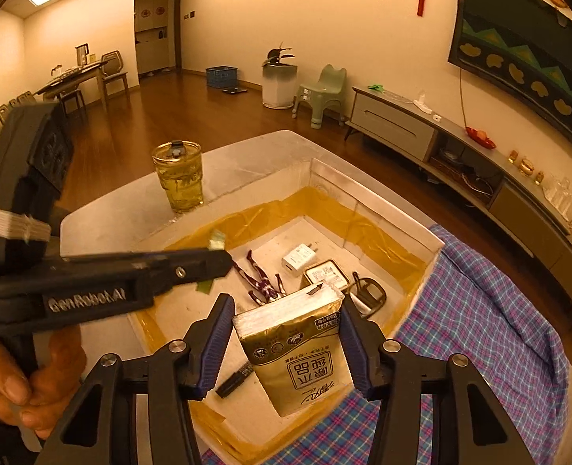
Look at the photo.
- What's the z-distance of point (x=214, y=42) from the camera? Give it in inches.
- About 109.4in.
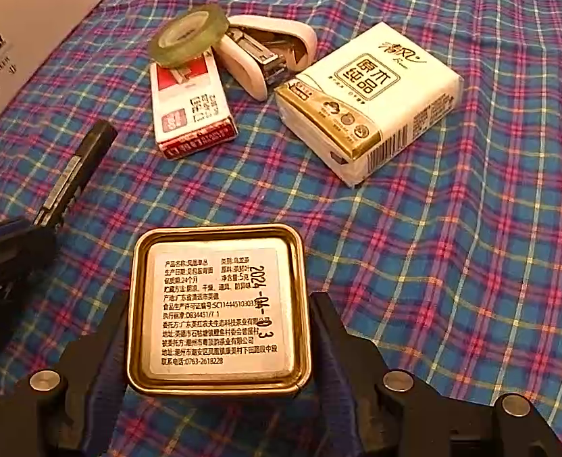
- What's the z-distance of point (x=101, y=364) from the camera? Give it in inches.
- About 3.2in.
